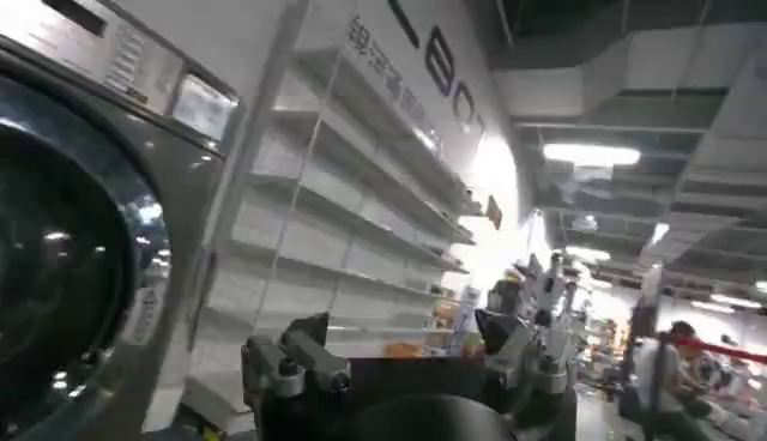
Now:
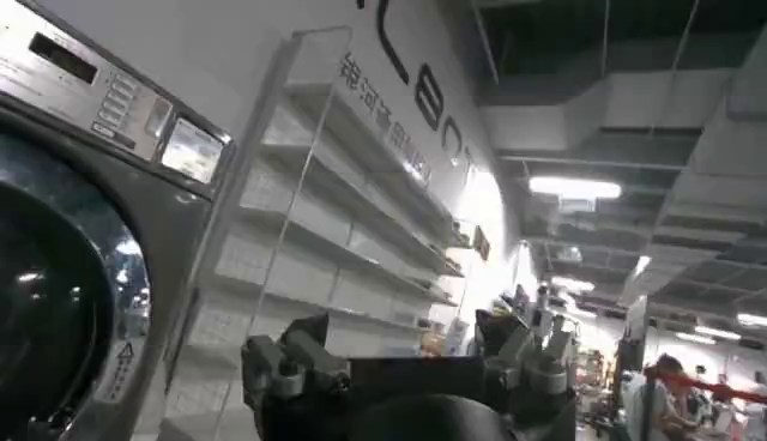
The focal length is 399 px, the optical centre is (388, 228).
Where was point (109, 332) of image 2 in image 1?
[132, 286]
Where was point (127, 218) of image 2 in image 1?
[144, 172]
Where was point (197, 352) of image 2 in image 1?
[216, 315]
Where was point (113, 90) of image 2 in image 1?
[123, 44]
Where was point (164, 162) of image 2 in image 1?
[175, 117]
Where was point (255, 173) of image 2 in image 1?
[266, 139]
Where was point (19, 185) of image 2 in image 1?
[41, 135]
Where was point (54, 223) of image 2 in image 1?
[76, 175]
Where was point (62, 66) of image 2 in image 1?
[73, 19]
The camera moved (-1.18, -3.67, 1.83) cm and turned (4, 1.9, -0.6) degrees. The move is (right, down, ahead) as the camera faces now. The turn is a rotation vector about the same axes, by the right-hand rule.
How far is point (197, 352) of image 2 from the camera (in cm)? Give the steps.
Same point in image 1: (216, 315)
Lens distortion: small
Corrected for the turn = (216, 315) rotated by (-4, -1.9, 0.6) degrees = (196, 344)
Disparity in y = 344 − 352 = -8 px, too small to triangulate
Depth ≈ 175.2 cm
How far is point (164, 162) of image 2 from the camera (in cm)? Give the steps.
Same point in image 1: (175, 117)
Lens distortion: small
Corrected for the turn = (175, 117) rotated by (-4, -1.9, 0.6) degrees = (163, 142)
Disparity in y = 142 − 162 = -20 px
Pixels from centre = 142 − 228 = -86 px
Depth = (focal length × move down − pixels from centre × move ahead) / disparity = (399 × (-3.67) − (-86) × 1.83) / (-20) = (-1464.33 − (-157.38)) / (-20) = -1306.95 / (-20) = 65.3 cm
